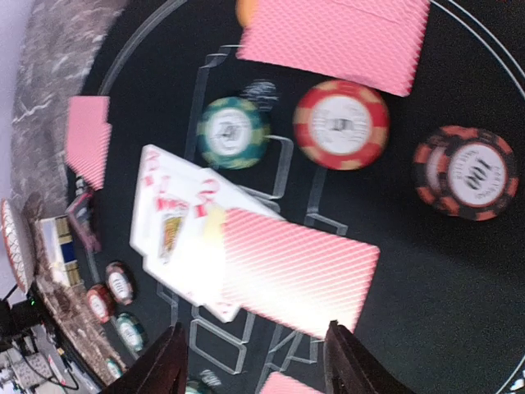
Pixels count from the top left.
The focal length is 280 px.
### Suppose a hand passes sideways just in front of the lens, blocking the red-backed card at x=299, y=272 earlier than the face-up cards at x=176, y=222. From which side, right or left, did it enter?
Right

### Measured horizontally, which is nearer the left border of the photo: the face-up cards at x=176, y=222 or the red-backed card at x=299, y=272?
The face-up cards

